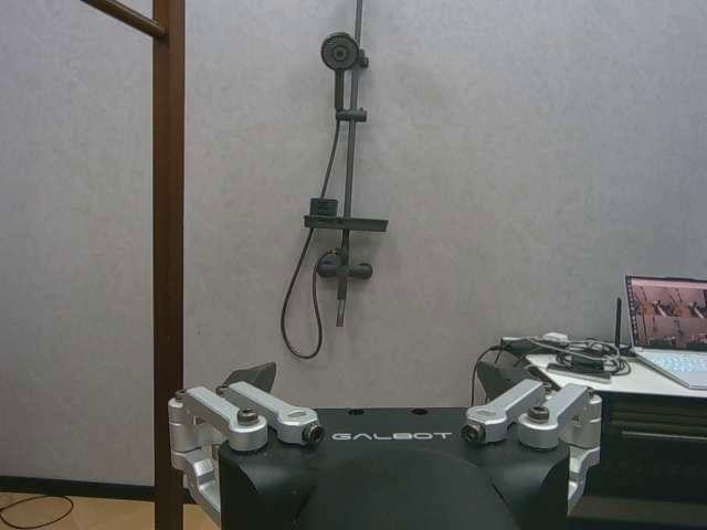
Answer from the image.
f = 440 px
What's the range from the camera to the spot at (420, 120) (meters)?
approximately 1.524m
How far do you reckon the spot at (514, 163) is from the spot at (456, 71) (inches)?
approximately 15.0in
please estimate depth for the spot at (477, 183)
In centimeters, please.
approximately 153.8cm
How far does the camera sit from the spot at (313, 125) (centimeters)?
approximately 153.7cm
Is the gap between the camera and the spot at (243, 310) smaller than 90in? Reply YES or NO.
YES
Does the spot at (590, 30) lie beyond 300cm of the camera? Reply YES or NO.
NO
